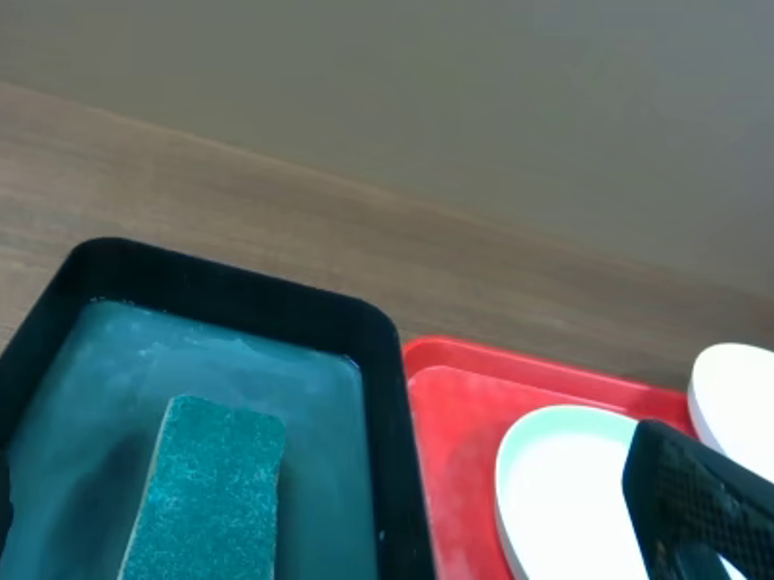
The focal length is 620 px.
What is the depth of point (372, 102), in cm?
58.5
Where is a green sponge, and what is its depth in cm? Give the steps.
Pixel: (204, 538)
Endpoints: (146, 487), (276, 498)
Size in the image = sqrt((276 - 146)^2 + (498 - 487)^2) = 130 px
Actual size: about 5.1 cm
Distance from the camera = focal length * actual size / size in the image = 620 * 5.1 / 130 = 24.3 cm
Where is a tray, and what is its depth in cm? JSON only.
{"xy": [479, 385], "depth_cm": 39.5}
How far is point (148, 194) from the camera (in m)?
0.48
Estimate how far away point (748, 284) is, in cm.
67.4
